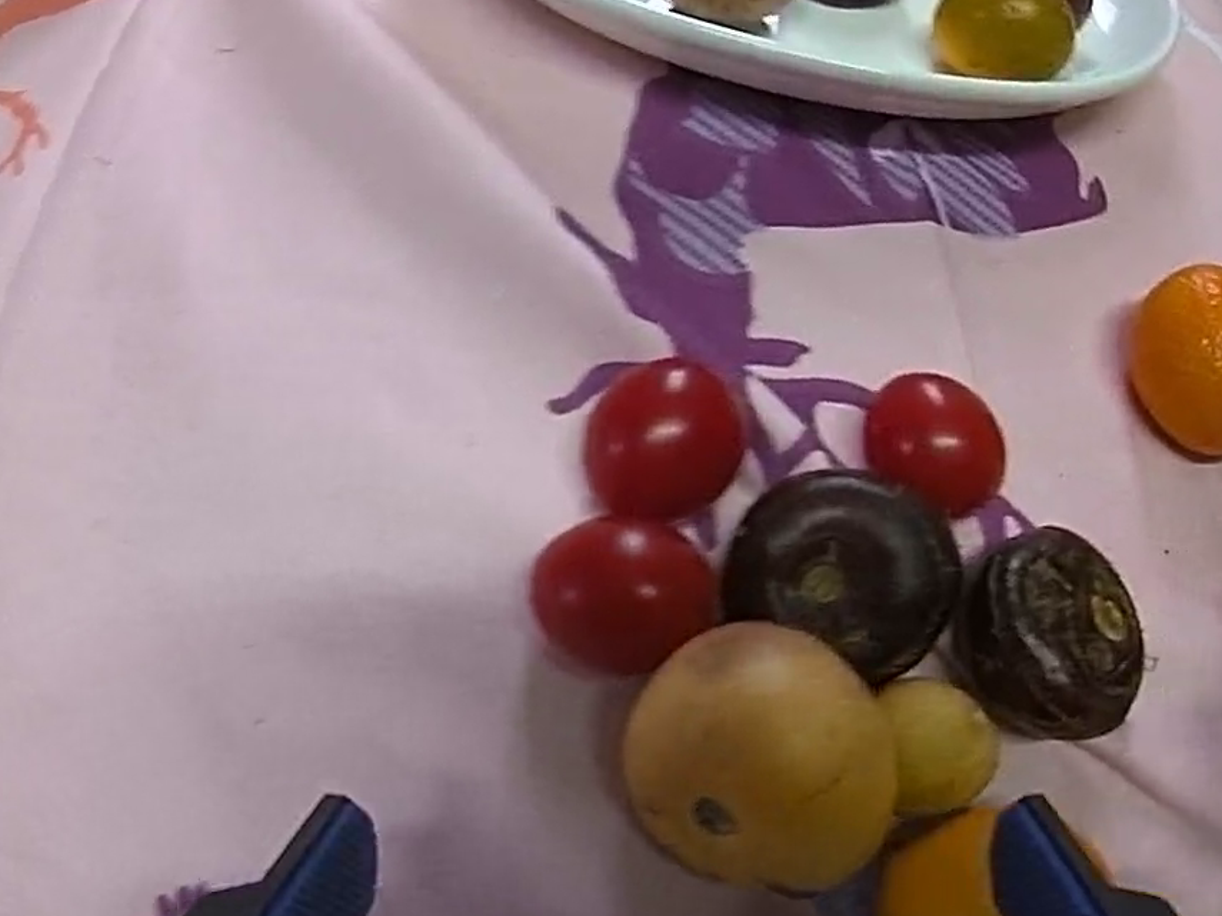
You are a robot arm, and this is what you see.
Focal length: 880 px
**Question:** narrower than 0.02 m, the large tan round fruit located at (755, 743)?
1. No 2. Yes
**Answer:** 1.

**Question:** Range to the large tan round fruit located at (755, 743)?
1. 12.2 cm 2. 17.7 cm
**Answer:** 1.

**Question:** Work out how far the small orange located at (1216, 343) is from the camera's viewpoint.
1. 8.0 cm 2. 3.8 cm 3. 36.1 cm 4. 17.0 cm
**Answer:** 4.

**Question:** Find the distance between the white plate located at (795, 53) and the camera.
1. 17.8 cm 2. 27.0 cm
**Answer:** 1.

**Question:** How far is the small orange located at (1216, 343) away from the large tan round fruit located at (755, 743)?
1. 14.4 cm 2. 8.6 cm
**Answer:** 1.

